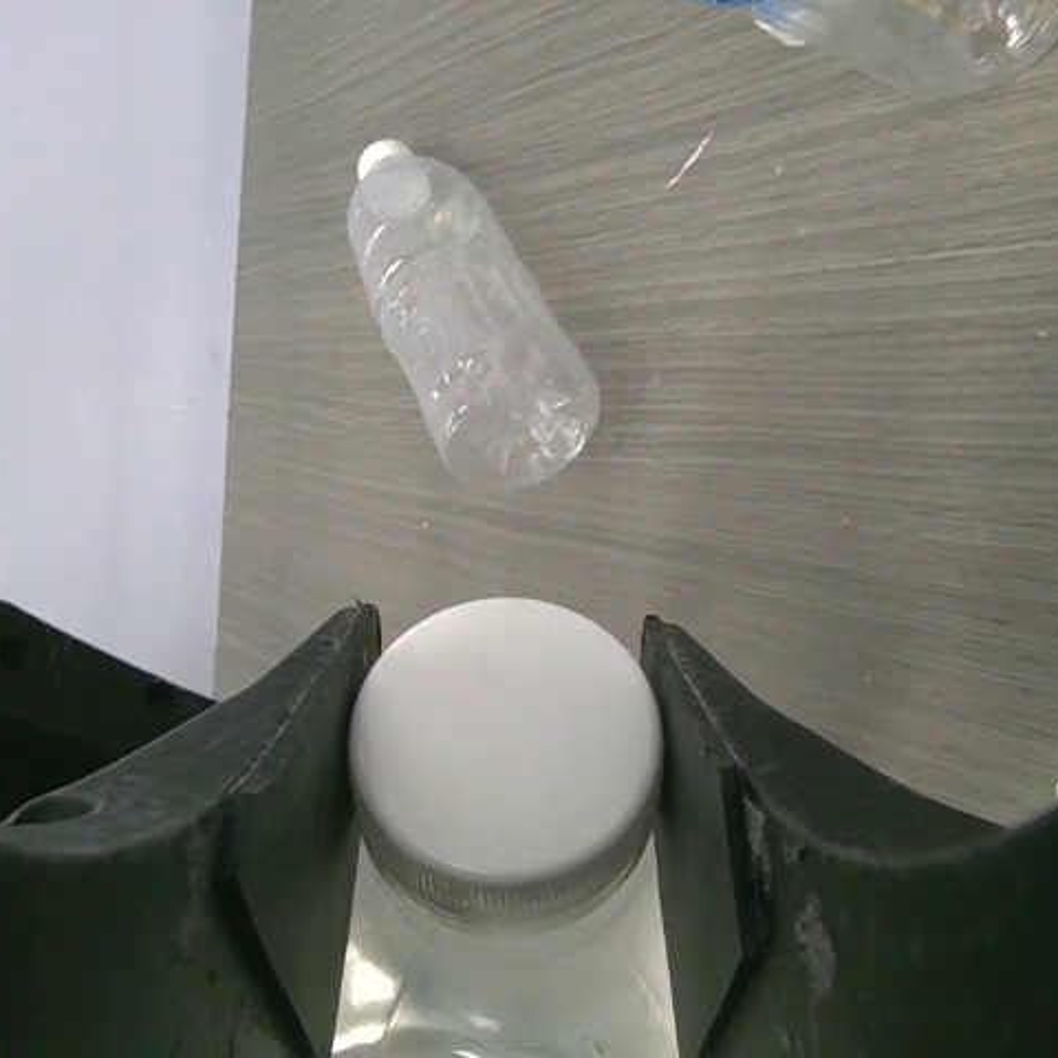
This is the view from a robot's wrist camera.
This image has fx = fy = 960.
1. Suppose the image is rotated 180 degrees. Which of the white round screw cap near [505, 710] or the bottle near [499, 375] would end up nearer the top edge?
the white round screw cap
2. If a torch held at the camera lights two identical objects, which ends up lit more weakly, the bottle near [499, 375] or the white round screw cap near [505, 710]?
the bottle
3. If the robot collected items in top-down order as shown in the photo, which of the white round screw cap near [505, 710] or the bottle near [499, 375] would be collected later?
the white round screw cap
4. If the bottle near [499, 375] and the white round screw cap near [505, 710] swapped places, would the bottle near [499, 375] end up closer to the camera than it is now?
yes
